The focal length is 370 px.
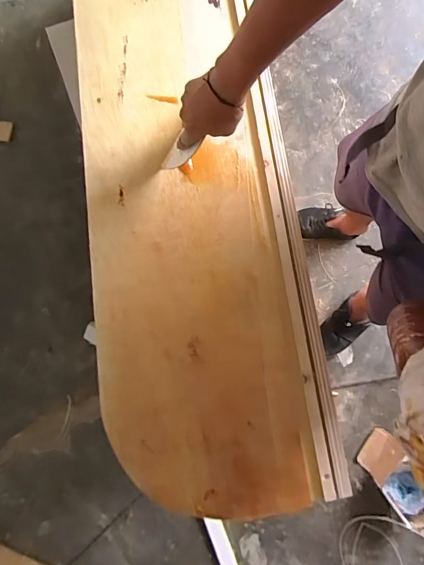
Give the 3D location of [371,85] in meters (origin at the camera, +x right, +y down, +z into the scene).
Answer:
(0.614, -0.760, 1.205)

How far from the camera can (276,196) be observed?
571mm

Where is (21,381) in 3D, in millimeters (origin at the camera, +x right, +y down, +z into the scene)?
(-566, 252, 1363)

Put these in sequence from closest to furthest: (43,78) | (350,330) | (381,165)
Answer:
(381,165) < (350,330) < (43,78)

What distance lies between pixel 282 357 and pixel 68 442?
1.01 metres

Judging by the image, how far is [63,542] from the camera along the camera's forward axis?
4.647 feet

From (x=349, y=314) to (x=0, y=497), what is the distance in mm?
1173

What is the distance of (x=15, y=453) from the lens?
4.564ft

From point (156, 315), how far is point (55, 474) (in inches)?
39.53

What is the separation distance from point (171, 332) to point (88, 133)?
1.125 ft

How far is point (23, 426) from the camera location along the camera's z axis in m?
1.38

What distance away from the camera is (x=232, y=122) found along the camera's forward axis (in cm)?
43.9

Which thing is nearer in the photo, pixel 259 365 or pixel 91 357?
pixel 259 365

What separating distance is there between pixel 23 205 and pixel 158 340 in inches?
40.28

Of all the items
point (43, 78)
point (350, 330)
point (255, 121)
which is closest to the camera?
point (255, 121)

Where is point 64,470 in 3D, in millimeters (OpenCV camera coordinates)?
(-418, 506, 1390)

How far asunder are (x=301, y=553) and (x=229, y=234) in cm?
112.3

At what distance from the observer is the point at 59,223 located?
137.2 centimetres

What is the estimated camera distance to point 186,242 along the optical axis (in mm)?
580

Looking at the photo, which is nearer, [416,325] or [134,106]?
[416,325]

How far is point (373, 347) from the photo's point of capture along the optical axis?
1221 mm

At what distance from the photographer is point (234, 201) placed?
0.57m

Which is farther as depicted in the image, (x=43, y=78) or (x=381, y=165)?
(x=43, y=78)
